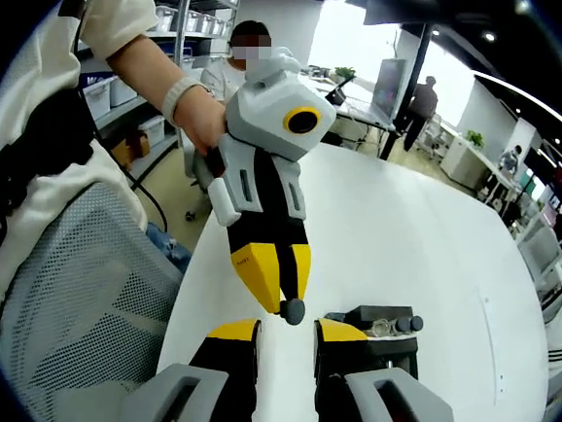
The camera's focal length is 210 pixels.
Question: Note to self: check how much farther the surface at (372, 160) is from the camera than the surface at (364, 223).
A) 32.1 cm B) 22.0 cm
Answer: B

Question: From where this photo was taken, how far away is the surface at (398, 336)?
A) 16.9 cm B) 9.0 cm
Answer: A

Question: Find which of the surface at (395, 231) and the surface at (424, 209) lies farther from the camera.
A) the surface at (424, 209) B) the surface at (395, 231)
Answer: A

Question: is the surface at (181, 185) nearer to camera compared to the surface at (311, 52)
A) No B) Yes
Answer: B

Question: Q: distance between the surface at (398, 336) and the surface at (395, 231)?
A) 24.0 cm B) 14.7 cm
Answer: A

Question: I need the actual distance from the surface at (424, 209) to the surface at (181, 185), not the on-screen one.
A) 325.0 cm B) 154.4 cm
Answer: B

